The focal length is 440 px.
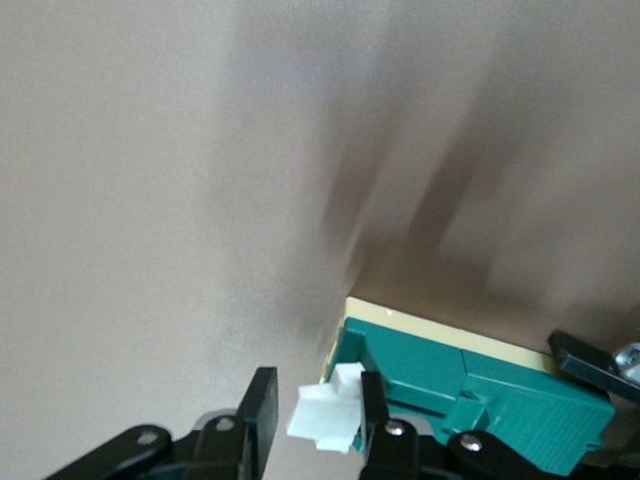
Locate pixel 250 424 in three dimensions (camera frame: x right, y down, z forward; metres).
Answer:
(-0.019, 0.052, 0.124)

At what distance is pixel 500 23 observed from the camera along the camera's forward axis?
0.490ft

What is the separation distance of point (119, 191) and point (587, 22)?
0.628ft

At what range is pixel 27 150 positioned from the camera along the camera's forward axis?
186mm

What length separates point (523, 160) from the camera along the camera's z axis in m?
0.17

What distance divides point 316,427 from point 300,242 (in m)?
0.07

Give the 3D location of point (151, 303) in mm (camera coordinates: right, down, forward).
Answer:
(-81, 31, 212)

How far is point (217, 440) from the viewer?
0.11 meters

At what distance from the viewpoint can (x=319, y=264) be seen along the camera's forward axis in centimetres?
19.5

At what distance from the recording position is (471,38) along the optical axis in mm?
152

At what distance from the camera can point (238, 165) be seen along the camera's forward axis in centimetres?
18.0

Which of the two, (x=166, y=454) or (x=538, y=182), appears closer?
(x=166, y=454)

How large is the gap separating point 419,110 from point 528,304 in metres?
0.10

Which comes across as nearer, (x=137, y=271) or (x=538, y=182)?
(x=538, y=182)

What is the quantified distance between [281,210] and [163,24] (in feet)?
0.27

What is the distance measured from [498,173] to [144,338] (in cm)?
18.3

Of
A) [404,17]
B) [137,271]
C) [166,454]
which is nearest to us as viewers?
[166,454]

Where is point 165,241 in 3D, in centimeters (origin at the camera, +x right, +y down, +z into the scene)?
(-6.9, 0.0, 19.8)

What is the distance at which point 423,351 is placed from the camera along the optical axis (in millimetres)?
180

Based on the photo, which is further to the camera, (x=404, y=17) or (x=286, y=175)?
(x=286, y=175)

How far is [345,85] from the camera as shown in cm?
16.3

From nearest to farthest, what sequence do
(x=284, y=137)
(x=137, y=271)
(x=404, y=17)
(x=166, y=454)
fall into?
(x=166, y=454) < (x=404, y=17) < (x=284, y=137) < (x=137, y=271)

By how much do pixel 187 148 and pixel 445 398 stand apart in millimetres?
140
